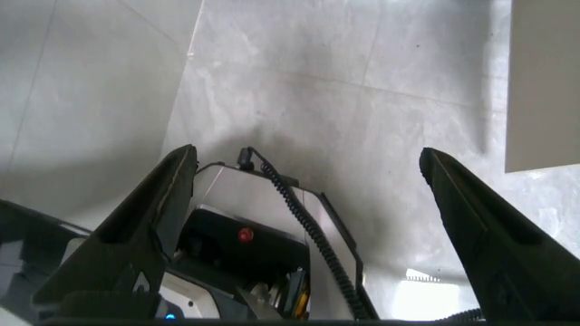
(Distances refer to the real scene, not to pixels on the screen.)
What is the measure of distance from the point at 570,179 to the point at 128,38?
3.615ft

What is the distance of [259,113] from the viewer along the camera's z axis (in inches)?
34.51

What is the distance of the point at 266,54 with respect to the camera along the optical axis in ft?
2.920

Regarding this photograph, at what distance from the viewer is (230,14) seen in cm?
93.4

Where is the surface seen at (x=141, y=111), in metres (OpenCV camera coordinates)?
(-0.434, -0.150, 0.866)

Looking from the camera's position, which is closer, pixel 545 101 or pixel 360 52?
pixel 545 101

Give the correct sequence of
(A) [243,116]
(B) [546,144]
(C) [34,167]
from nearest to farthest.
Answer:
1. (B) [546,144]
2. (C) [34,167]
3. (A) [243,116]

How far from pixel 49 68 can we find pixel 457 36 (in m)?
0.954

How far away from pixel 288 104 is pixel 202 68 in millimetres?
324

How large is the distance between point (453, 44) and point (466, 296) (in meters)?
0.614

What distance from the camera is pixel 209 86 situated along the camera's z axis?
937 mm

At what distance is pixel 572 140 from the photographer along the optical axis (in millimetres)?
359

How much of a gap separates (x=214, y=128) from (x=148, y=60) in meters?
0.264

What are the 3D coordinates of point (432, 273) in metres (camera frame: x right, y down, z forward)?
(0.341, 0.265, 0.699)

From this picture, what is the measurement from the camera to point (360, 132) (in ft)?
2.576

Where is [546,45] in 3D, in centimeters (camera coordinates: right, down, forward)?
(38.1, -17.4, 43.5)

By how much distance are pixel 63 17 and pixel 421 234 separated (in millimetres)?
934

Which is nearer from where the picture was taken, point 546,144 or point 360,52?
point 546,144

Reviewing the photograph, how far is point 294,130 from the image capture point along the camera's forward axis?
83.9 centimetres

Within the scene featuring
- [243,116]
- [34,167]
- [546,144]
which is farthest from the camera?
[243,116]

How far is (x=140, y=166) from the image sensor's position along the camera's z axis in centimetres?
92.5

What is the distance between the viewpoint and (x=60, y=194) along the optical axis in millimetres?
717

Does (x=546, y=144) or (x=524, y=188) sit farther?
(x=524, y=188)
